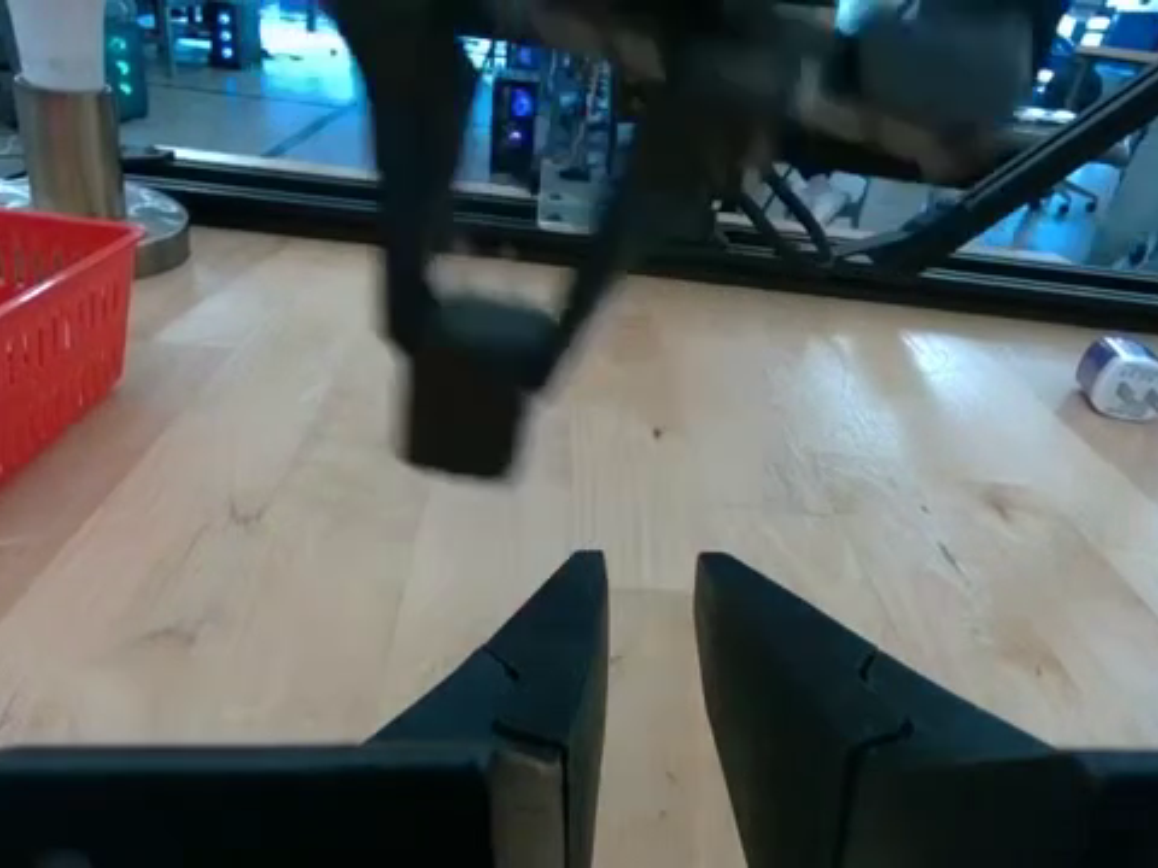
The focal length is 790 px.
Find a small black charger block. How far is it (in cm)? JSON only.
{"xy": [481, 360], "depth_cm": 17.7}
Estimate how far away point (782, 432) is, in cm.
32.2
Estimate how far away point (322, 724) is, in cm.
17.5
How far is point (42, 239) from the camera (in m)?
0.269
